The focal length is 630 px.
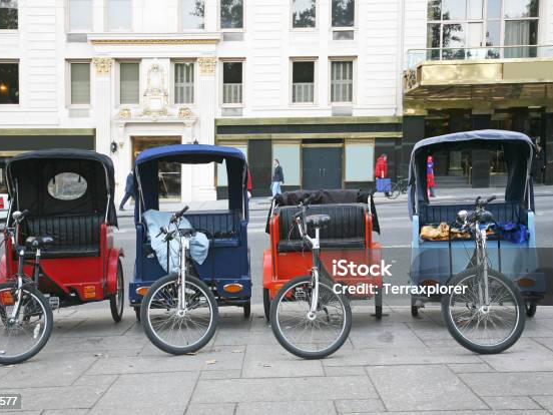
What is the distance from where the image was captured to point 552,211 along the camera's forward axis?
19132 millimetres

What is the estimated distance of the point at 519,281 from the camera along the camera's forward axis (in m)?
6.81

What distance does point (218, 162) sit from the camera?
26.7 ft

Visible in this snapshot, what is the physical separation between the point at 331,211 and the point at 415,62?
23.0 metres

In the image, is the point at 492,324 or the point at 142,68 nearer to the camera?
the point at 492,324

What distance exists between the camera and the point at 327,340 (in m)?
5.70

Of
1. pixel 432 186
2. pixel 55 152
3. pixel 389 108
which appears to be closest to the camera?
pixel 55 152

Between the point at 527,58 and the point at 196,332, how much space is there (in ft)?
81.6

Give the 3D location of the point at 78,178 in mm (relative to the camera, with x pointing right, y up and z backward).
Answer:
(-2541, 367, -8074)

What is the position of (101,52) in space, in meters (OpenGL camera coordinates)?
(-8.31, 7.36, -29.91)

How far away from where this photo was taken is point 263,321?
744 cm

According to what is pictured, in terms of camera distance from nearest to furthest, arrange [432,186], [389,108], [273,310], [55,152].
[273,310]
[55,152]
[432,186]
[389,108]

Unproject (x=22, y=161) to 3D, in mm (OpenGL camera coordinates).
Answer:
(-3091, 555, -7639)

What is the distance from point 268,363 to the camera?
5.60m

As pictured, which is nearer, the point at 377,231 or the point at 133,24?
the point at 377,231

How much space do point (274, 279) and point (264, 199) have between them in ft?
73.6

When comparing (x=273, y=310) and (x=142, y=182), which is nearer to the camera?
(x=273, y=310)

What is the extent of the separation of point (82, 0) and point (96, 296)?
2691 centimetres

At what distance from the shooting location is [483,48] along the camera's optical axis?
89.7 feet

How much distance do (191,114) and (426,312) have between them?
23813mm

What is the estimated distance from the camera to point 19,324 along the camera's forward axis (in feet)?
19.0

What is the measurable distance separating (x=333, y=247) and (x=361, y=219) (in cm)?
51

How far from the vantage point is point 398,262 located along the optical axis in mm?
9479
